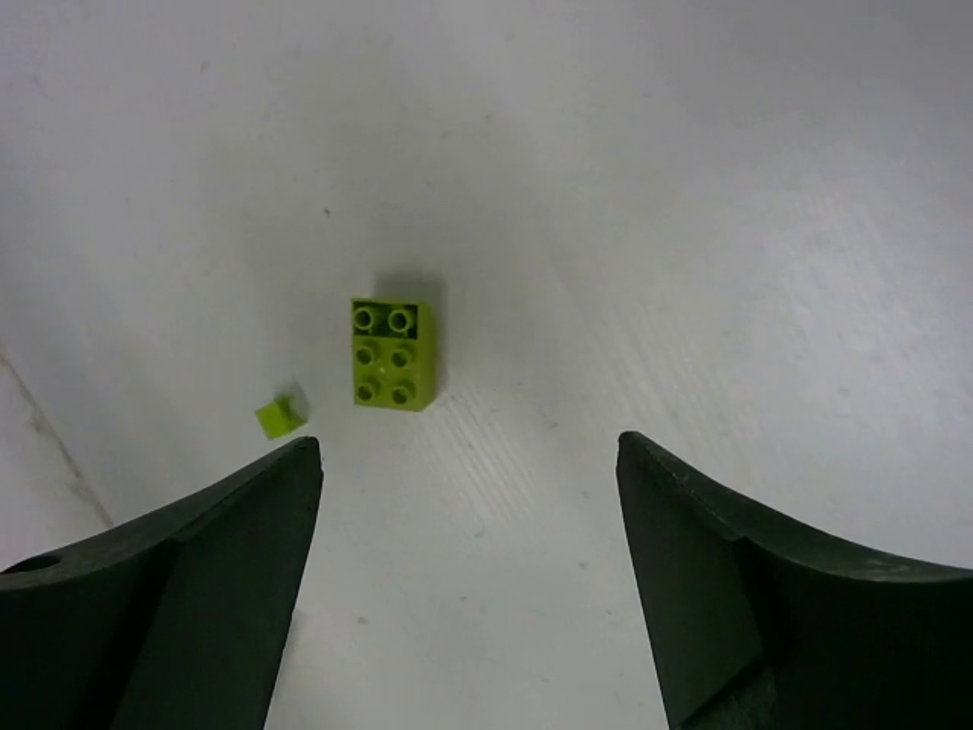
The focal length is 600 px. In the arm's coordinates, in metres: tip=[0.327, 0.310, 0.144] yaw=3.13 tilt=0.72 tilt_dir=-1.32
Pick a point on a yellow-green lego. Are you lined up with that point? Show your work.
Yellow-green lego: pixel (393, 333)
Spot straight below the gripper: (538, 363)
Offset right in the picture ≈ -0.060 m
Offset up in the picture ≈ 0.014 m
Picture right, in the arm's axes = (cos(yaw), sin(yaw)) = (cos(3.13), sin(3.13)) = (-1.000, 0.012)
Picture up, in the arm's axes = (-sin(yaw), cos(yaw)) = (-0.012, -1.000)
Move = offset right · picture right + offset up · picture up = -0.060 · (-1.000, 0.012) + 0.014 · (-0.012, -1.000) = (0.060, -0.015) m
Target = tip + move = (0.327, 0.310) + (0.060, -0.015) = (0.387, 0.295) m
Length of the move = √(0.060² + (-0.015)²) = 0.062 m
Lined up (within 0.02 m)? 0.062 ≥ 0.02, so no
